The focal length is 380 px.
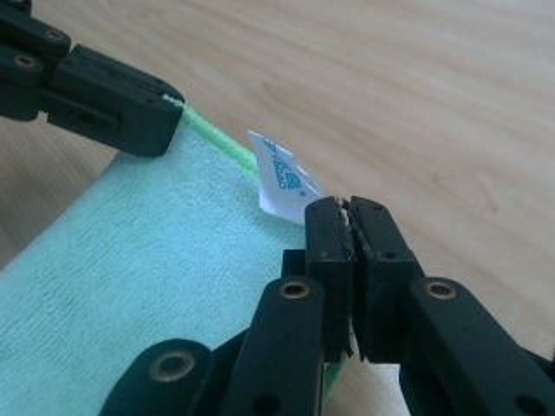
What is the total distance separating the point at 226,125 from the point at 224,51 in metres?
0.083

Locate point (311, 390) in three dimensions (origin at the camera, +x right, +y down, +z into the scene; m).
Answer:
(0.005, 0.024, 0.049)

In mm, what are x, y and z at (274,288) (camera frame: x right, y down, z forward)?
(0, 15, 71)

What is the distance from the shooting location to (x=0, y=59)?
0.377ft

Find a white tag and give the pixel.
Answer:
(283, 177)

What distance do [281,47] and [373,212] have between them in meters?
0.205

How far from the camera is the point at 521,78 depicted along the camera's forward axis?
0.203 metres

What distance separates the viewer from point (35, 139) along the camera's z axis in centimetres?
24.5

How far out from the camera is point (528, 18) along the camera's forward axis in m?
0.237

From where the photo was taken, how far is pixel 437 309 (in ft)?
0.205

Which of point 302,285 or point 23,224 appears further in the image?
point 23,224

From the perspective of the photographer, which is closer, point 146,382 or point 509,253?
point 146,382

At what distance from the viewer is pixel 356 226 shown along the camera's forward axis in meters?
0.091

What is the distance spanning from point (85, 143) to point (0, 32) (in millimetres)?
113

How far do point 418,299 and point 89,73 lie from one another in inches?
4.78

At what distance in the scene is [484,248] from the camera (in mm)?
146

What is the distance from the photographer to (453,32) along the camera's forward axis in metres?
0.241

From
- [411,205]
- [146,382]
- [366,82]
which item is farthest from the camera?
[366,82]
